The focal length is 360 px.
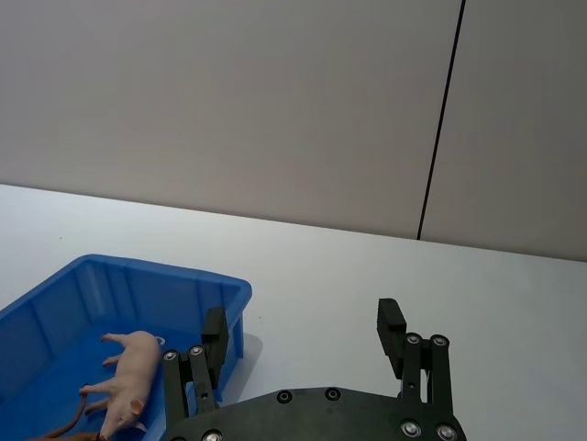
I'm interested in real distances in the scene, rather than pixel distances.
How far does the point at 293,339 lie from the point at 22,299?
234 millimetres

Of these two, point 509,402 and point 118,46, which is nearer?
point 509,402

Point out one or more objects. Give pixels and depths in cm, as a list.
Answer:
- box (157, 270): 33.2 cm

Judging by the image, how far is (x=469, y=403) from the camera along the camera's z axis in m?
0.295

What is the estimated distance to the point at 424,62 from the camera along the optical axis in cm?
43.6

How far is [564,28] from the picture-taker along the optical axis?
0.386 metres

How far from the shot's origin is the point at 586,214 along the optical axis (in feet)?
1.521

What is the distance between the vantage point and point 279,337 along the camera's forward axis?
0.357 meters

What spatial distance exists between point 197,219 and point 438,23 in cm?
42.2

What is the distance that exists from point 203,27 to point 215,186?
0.228m

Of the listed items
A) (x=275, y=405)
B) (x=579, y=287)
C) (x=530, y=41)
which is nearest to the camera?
(x=275, y=405)

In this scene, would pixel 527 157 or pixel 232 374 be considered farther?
pixel 527 157

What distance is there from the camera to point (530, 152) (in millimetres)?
449

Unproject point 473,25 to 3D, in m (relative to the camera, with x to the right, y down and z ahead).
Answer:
(0.207, -0.223, 0.408)

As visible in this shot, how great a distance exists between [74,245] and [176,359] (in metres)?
0.446

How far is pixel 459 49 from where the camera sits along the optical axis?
1.381 ft

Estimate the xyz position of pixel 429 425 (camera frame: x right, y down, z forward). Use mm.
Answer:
(36, 54, 95)

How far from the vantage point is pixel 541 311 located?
1.290 feet
